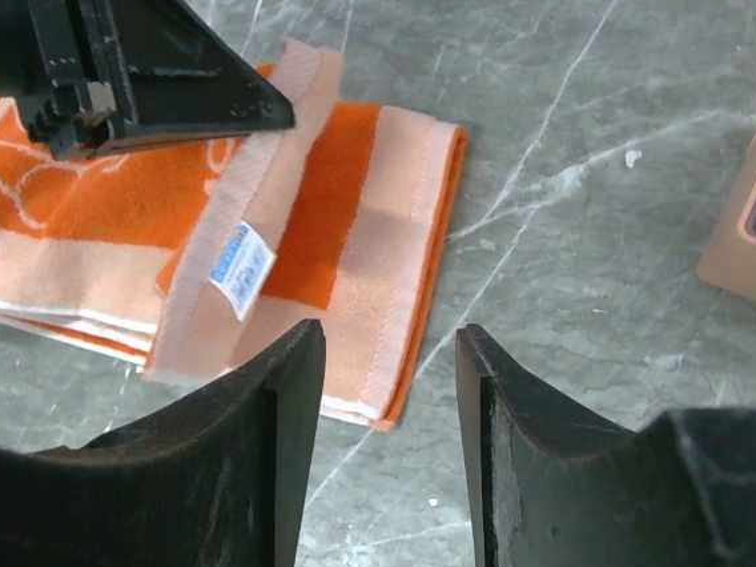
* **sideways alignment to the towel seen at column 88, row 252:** left: 0.198 meters
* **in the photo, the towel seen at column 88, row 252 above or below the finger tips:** above
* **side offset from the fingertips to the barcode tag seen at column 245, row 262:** left: 0.068 meters
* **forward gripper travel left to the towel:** 0.155 meters
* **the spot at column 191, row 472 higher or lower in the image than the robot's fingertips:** lower
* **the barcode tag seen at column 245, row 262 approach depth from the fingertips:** 0.082 meters
